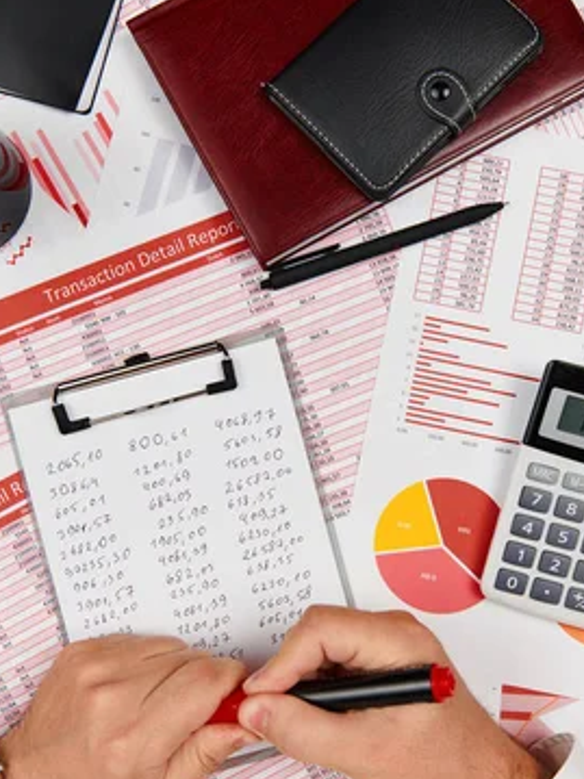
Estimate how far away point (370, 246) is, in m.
0.814
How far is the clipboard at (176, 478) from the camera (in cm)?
81.1
